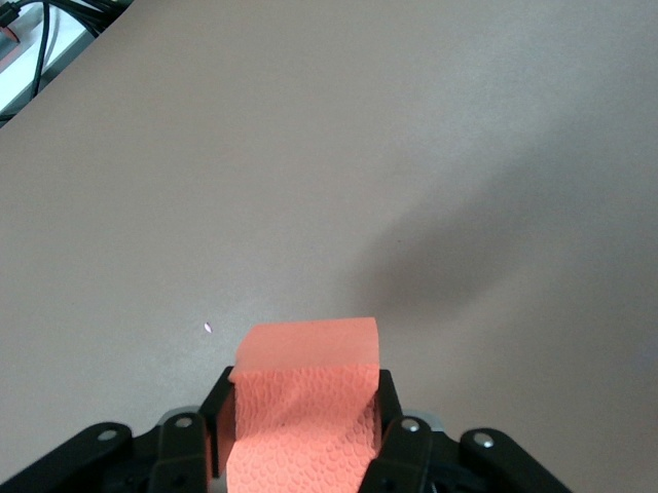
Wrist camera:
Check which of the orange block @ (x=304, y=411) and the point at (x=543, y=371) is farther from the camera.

point at (x=543, y=371)

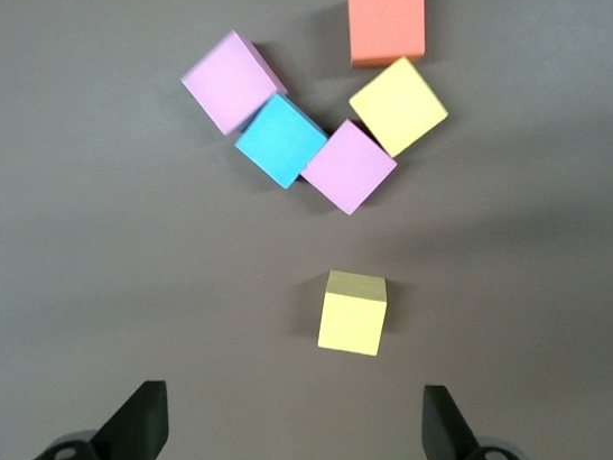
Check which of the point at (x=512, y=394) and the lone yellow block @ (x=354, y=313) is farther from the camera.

point at (x=512, y=394)

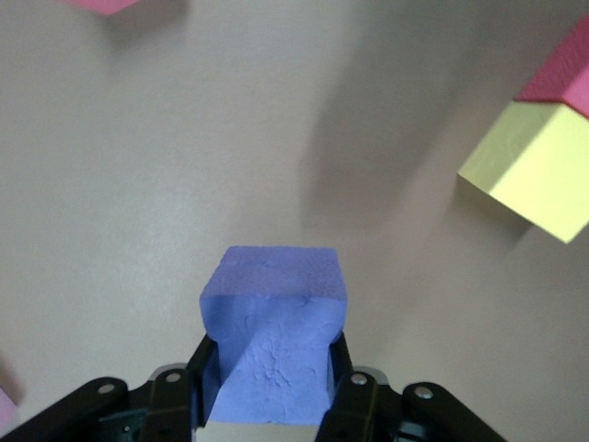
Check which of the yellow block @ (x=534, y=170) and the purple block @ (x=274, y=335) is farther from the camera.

yellow block

